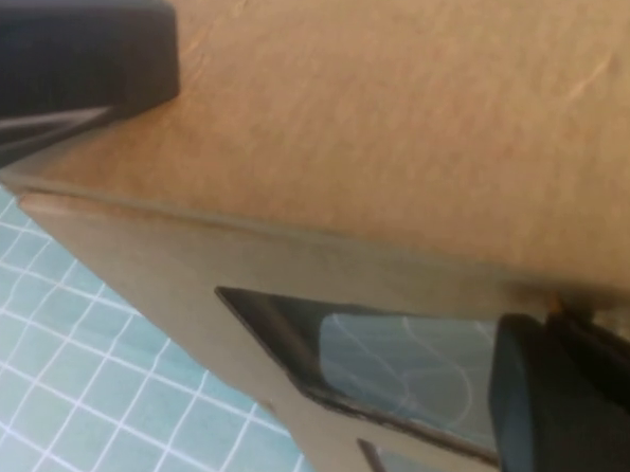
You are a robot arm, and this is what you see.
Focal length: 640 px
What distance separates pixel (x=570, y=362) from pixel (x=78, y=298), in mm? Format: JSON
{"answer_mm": 542}
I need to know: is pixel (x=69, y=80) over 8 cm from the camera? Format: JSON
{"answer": true}
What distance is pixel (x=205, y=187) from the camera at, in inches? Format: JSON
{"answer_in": 5.2}
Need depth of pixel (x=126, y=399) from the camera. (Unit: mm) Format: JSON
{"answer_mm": 484}
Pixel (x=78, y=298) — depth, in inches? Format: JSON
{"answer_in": 22.4}
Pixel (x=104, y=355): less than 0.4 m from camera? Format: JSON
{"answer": false}
